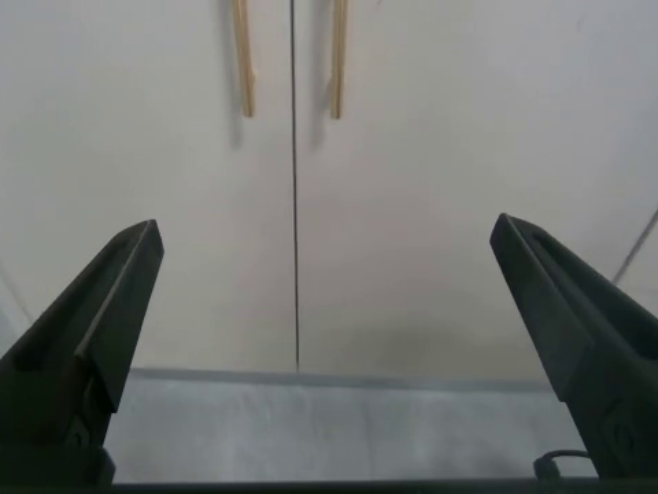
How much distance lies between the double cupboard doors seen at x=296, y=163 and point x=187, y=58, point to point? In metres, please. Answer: ~0.142 m
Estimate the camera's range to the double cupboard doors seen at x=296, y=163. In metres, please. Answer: ~0.454 m
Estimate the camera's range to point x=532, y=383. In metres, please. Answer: ~0.817 m
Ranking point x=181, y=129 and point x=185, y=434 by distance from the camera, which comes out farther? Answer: point x=185, y=434
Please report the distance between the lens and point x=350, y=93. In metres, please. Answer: ~0.407 m
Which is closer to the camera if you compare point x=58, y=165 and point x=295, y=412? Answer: point x=58, y=165
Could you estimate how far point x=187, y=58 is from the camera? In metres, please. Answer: ~0.378 m
